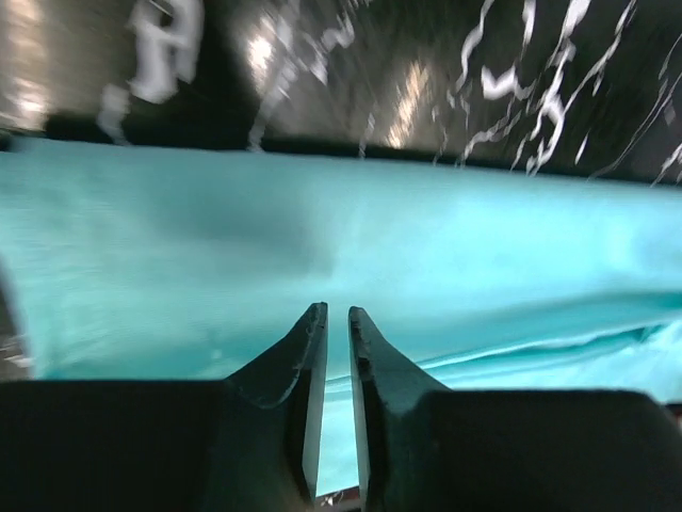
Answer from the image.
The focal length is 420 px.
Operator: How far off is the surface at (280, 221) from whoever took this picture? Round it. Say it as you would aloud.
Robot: Fifteen centimetres.
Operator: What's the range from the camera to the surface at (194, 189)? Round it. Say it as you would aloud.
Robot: Thirteen centimetres.
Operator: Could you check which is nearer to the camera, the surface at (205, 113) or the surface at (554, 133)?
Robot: The surface at (205, 113).
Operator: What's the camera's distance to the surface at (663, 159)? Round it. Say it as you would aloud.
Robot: Twenty centimetres.
